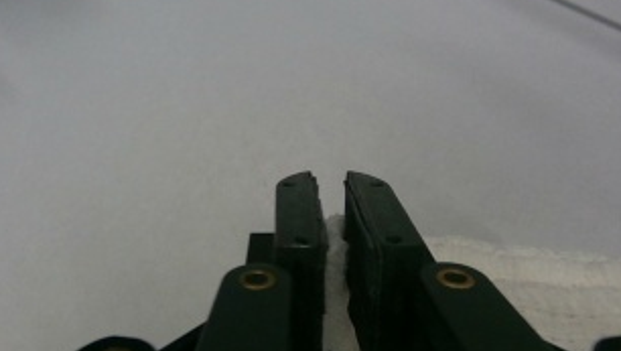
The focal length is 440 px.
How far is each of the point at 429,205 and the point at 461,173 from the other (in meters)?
0.016

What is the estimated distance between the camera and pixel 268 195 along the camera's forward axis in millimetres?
148

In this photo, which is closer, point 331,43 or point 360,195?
point 360,195

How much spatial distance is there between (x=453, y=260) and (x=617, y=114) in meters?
0.089

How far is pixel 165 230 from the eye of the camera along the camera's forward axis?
14.5cm

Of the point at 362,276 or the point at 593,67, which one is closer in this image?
the point at 362,276

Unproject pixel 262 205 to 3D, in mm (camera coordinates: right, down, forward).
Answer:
(-16, 10, 146)

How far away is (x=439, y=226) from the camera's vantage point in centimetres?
13.4

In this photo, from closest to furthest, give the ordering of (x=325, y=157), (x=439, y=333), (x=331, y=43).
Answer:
(x=439, y=333) → (x=325, y=157) → (x=331, y=43)

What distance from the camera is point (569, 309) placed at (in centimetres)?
9.2

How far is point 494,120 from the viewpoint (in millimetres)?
154

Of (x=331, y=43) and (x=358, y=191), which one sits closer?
(x=358, y=191)

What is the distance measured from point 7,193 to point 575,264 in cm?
18.5

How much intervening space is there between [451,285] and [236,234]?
0.281 feet

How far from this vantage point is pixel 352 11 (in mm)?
193

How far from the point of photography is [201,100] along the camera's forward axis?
17.5 cm

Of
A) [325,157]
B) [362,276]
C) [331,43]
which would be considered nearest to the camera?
[362,276]

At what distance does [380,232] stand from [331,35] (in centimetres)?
12.8

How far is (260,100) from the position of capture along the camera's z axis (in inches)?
6.75

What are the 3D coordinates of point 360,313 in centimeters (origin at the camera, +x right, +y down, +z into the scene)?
(0.9, 2.6, 8.3)

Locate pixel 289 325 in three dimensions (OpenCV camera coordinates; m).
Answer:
(-0.003, 0.020, 0.060)

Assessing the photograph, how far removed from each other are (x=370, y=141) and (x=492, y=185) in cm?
4.2

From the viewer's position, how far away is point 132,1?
218 millimetres
